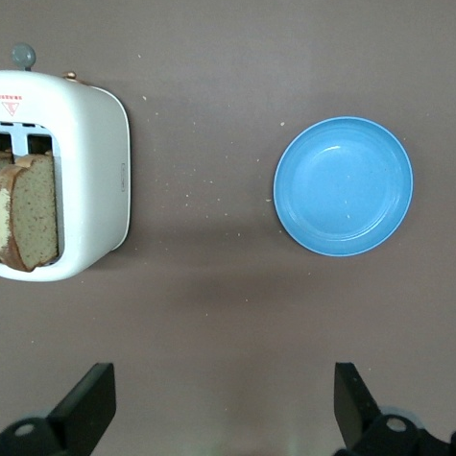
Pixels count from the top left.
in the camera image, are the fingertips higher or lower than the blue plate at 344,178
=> lower
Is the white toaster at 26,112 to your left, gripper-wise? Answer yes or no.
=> yes
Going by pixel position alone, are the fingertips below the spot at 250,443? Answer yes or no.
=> no
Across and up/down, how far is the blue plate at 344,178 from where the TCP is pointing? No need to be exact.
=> right 15 centimeters; up 10 centimeters
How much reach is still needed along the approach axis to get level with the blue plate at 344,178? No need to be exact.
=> about 39 centimeters
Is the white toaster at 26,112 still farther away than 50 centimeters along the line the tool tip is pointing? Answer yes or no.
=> no
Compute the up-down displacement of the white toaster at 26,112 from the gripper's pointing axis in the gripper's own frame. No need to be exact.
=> up 16 centimeters
